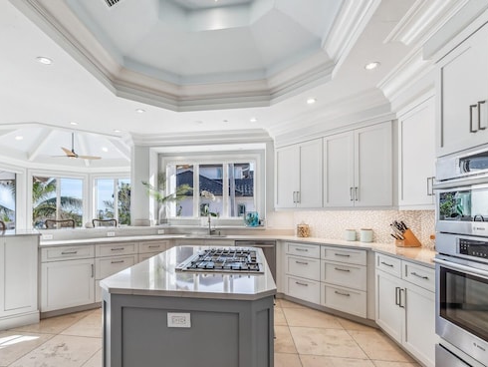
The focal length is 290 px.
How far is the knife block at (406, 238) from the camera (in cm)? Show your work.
Opposite edges: (395, 243), (421, 243)
Actual span ≈ 28.5 cm
Apparent span = 421 - 395 = 26 px
Distance from the camera = focal length × actual span / apparent span = 290 × 28.5 / 26 = 317.9 cm
